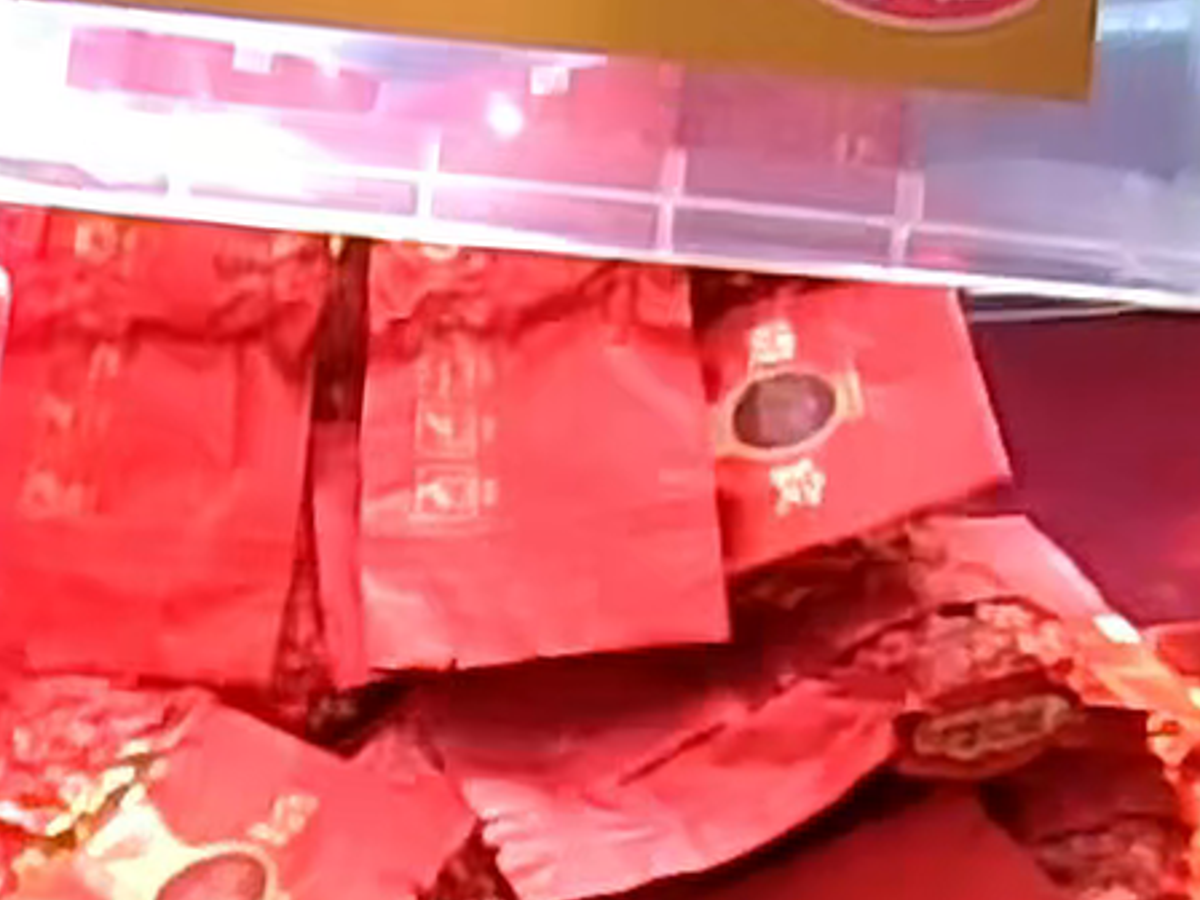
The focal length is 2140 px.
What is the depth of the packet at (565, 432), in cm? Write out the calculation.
Opposite edges: (514, 251), (514, 665)
Real size ≈ 6.7 cm
Size in the image = 665 − 251 = 414 px
Depth = focal length × real size / size in the image = 2140 × 6.7 / 414 = 34.6 cm
